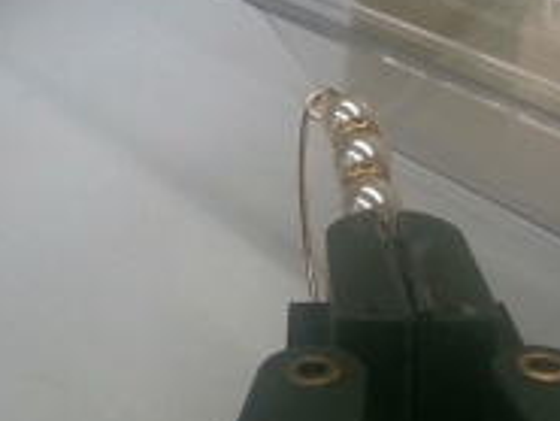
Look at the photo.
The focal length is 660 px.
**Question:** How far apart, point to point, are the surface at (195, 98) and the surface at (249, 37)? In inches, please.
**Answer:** 2.1 in

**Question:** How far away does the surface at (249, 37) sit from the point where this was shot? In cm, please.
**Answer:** 34.1 cm

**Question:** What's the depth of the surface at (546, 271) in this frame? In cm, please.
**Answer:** 21.6 cm

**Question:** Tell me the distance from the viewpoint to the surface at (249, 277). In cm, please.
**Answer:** 22.9 cm

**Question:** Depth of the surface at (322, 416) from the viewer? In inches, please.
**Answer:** 2.6 in

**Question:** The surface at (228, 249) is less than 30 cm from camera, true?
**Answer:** yes

